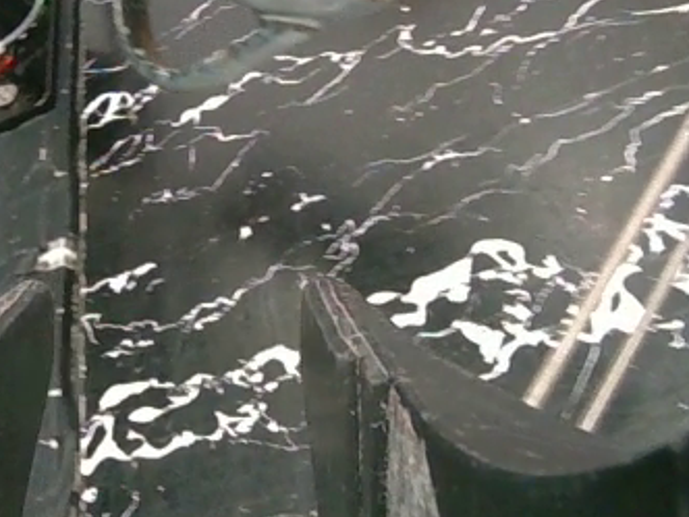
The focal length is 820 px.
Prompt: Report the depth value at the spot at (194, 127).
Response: It's 17.9 inches away.

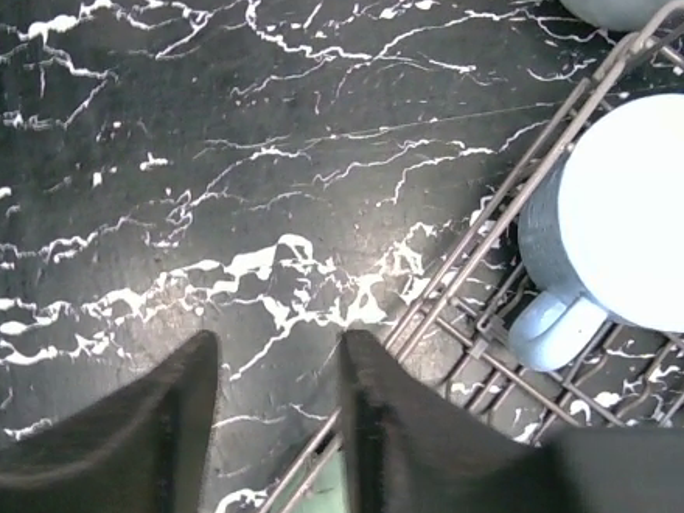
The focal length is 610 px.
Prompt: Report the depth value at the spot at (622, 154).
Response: It's 10.5 inches away.

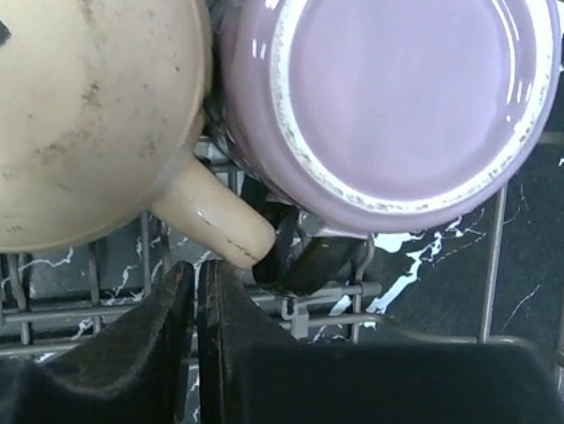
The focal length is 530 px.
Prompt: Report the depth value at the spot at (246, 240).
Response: It's 5.8 inches away.

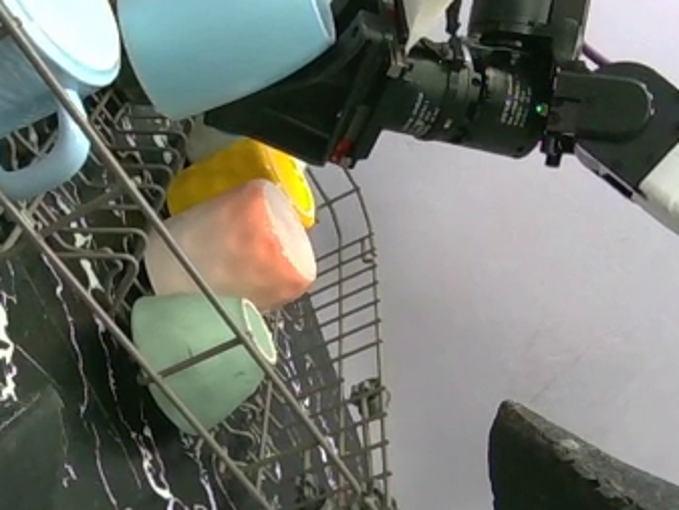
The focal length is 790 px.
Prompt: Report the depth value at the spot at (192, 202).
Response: It's 22.6 inches away.

